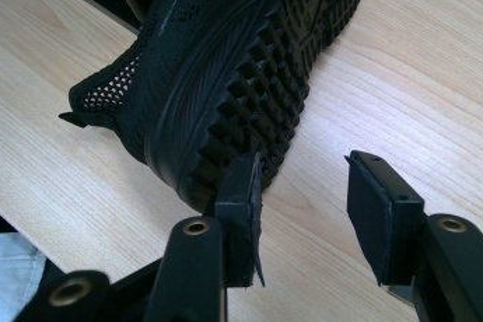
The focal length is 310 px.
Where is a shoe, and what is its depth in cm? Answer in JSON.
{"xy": [219, 59], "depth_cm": 12.9}
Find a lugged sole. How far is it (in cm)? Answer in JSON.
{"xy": [233, 107], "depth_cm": 12.4}
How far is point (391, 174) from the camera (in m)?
0.084
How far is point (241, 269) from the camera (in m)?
0.074
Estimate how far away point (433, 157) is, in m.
0.205
